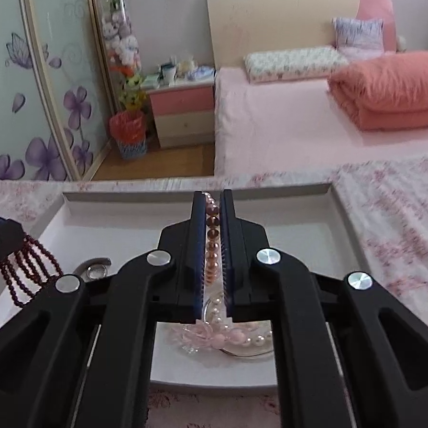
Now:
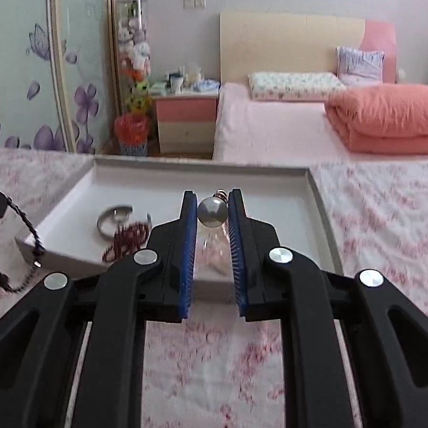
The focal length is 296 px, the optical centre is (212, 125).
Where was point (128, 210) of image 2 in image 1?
[104, 263]
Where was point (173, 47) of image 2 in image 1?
[162, 37]
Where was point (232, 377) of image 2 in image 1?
out of view
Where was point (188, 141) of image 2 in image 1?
[188, 133]
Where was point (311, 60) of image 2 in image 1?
[307, 35]
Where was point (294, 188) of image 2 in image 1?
[315, 210]
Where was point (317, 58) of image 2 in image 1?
[313, 32]
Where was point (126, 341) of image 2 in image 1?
on the gripper
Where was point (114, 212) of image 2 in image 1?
[88, 267]
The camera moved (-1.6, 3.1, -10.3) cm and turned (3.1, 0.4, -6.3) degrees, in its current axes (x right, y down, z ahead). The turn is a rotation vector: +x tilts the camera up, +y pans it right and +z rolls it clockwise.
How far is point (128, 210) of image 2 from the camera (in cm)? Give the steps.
In image 1: (104, 263)
Lens distortion: too large to triangulate
Depth ≈ 35.0 cm
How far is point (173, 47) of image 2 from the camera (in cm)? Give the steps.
In image 1: (162, 37)
Lens distortion: too large to triangulate
Depth ≈ 228.3 cm
